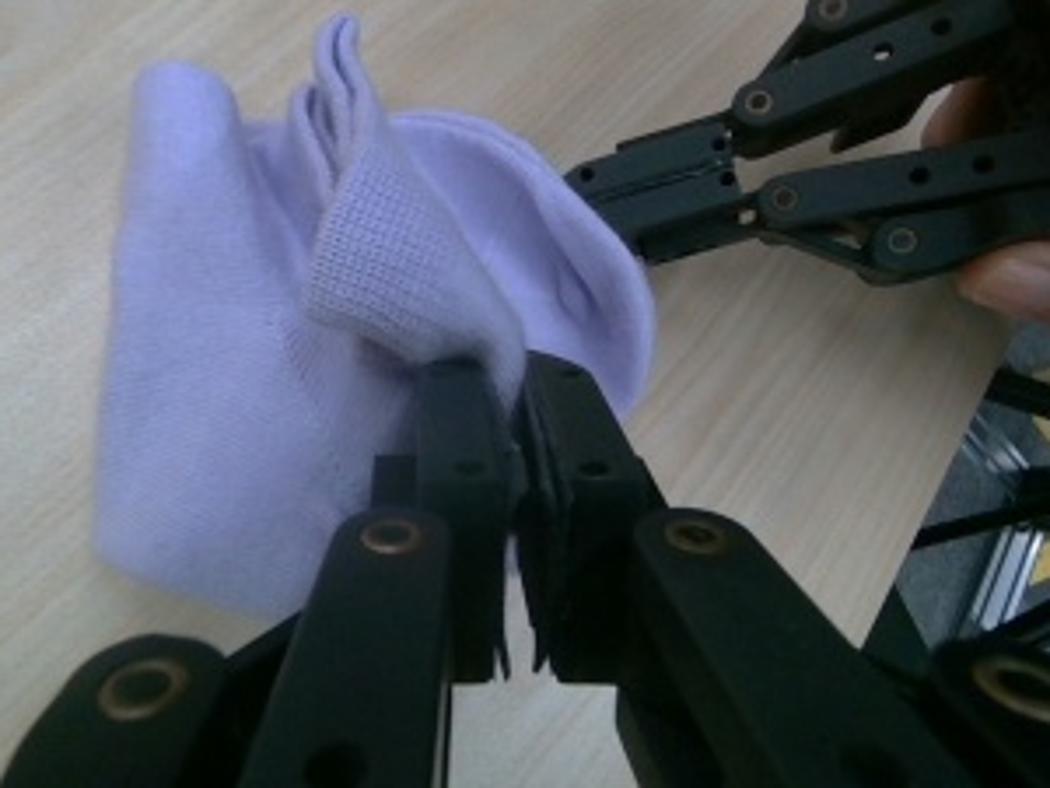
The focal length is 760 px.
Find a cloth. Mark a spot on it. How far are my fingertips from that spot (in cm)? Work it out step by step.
Where the fingertips would meet: pixel (489, 418), depth ~ 11.4 cm
Cloth: pixel (358, 243), depth ~ 9.8 cm
Forward = object depth - fingertip depth = 9.8 - 11.4 = -1.6 cm
Right of the fingertips ~ -1.8 cm
Down from the fingertips ~ -2.4 cm
Straight-line distance = sqrt(forward**2 + right**2 + down**2) = sqrt((-1.6)**2 + (-1.8)**2 + (-2.4)**2) = 3.4 cm
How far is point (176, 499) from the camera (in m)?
0.12
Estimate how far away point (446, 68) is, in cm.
18.1
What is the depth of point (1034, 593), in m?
1.21
